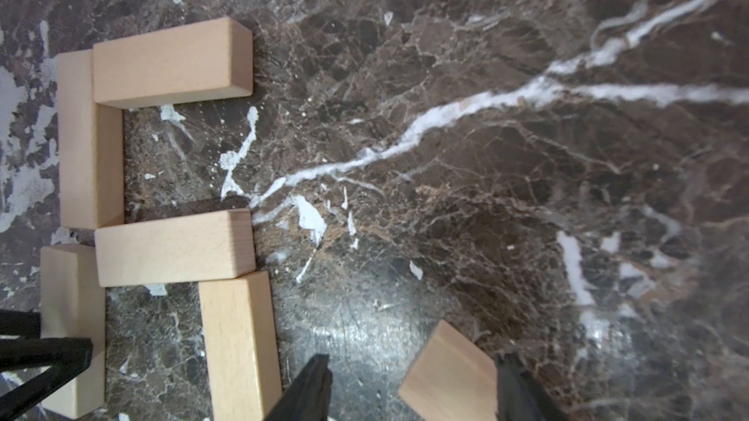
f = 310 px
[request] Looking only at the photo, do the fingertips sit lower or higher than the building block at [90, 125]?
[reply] In the photo, the fingertips appear lower than the building block at [90, 125].
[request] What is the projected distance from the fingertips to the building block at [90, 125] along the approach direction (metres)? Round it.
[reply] The building block at [90, 125] is 0.10 metres ahead.
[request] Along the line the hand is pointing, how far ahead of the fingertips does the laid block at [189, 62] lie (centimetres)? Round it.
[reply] Close to 9 centimetres.
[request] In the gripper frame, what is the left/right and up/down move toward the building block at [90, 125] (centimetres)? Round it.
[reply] Shift 17 centimetres left and 4 centimetres up.
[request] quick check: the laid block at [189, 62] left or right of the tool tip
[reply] Left, judging by the image.
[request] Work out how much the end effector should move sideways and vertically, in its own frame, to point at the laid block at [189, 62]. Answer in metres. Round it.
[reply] The gripper should go 0.10 metres left and 0.07 metres up.
